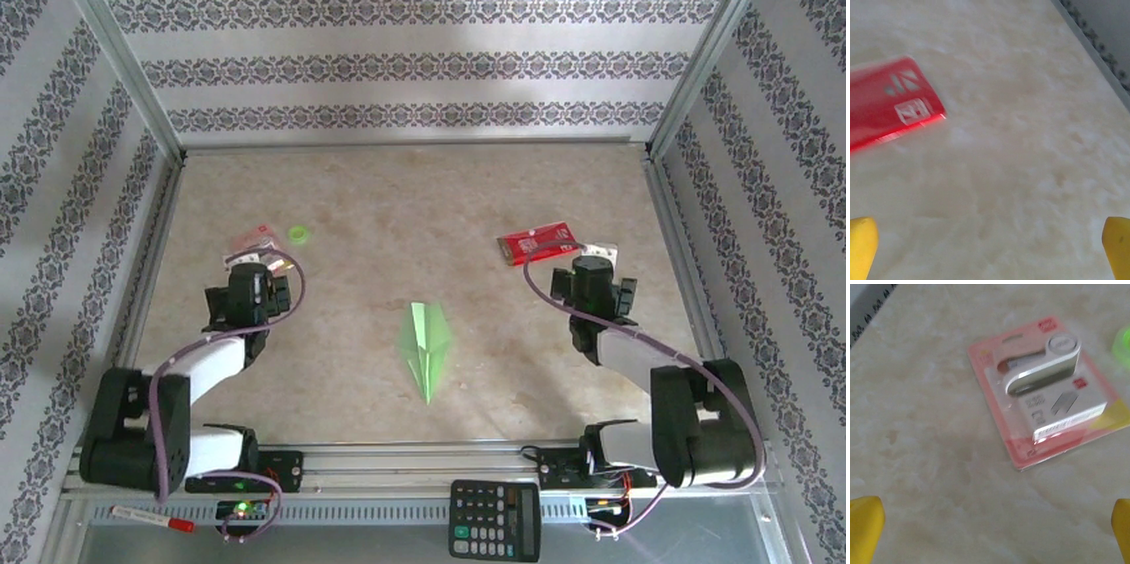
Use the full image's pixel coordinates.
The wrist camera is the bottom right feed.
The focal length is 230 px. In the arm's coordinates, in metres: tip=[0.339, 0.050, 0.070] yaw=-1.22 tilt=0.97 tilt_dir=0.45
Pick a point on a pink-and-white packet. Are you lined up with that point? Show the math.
Pink-and-white packet: pixel (1046, 394)
Spot straight below the gripper: (1010, 526)
Offset right in the picture ≈ 0.030 m
Offset up in the picture ≈ 0.089 m
Picture right, in the arm's axes = (cos(yaw), sin(yaw)) = (cos(-1.22), sin(-1.22)) = (0.344, -0.939)
Picture up, in the arm's axes = (-sin(yaw), cos(yaw)) = (0.939, 0.344)
Move = offset right × picture right + offset up × picture up = 0.030 × (0.344, -0.939) + 0.089 × (0.939, 0.344) = (0.094, 0.002) m
Goal = tip + move = (0.339, 0.050) + (0.094, 0.002) = (0.433, 0.052) m
Distance to move = √(0.094² + 0.002²) = 0.094 m
Lined up (within 0.02 m)? 0.094 ≥ 0.02, so no
